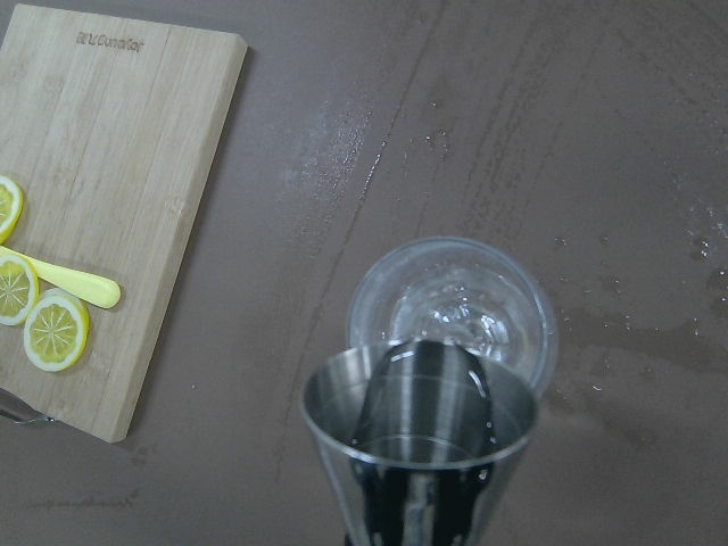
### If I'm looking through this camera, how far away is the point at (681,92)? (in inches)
13.3

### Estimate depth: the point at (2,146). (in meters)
0.459

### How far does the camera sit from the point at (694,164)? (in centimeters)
33.0

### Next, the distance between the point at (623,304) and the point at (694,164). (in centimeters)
9.8

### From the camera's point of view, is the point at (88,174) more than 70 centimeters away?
no

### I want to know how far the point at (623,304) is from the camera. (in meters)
0.331

